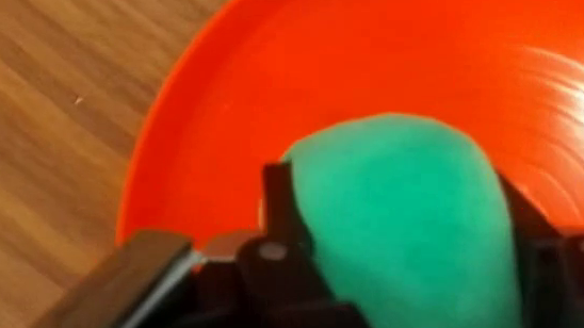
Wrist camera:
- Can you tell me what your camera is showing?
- A rounded green object sits between dark gripper parts, over a shiny orange-red dish on a wood-grain surface.
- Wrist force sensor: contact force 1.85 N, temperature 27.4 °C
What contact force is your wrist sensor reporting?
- 1.85 N
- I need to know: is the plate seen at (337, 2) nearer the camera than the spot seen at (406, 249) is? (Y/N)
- N.
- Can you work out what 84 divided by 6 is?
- 84 divided by 6 is 14.
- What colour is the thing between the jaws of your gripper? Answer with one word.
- Green
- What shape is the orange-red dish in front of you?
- The dish looks round, with a curved edge.
